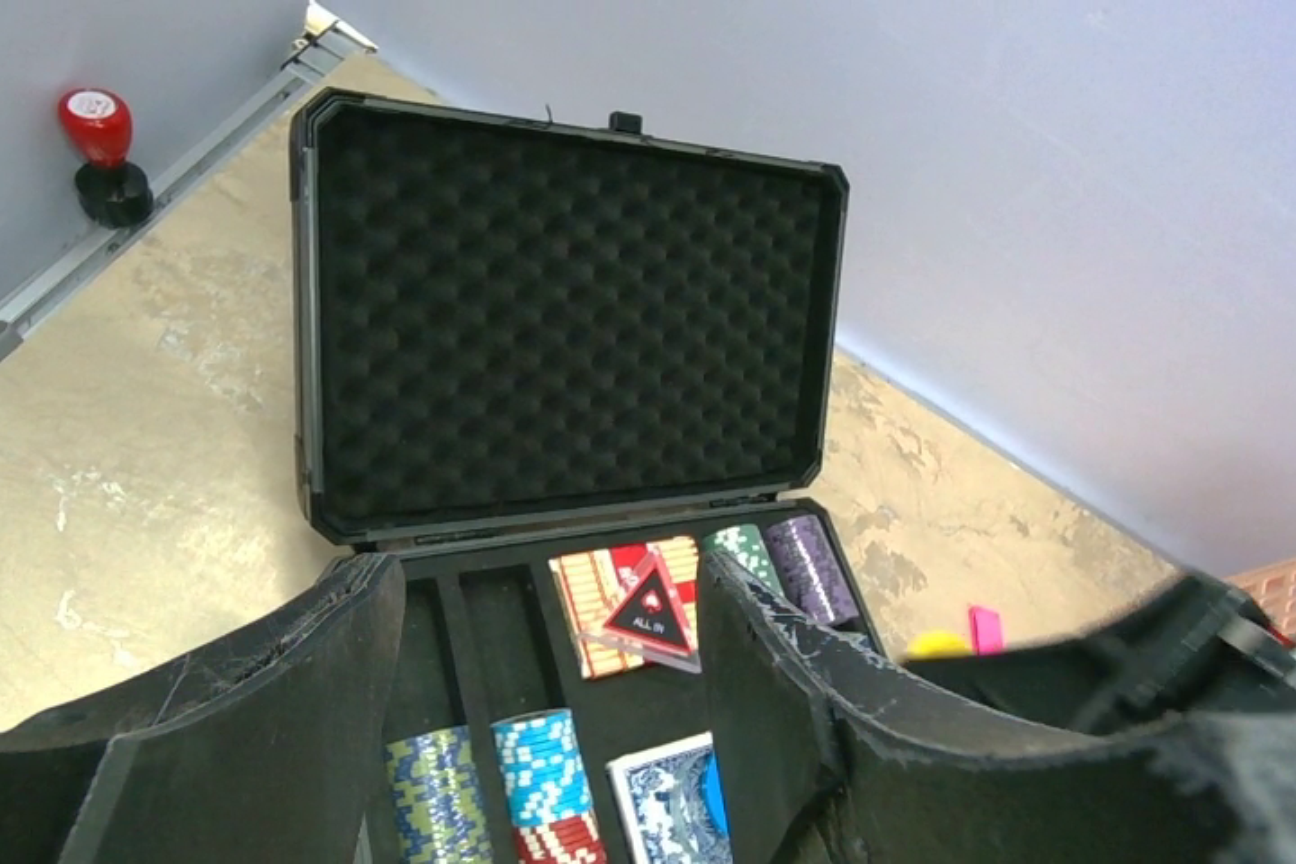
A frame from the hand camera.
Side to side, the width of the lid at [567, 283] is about 21.0 centimetres.
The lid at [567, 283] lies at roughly 43.3 centimetres from the camera.
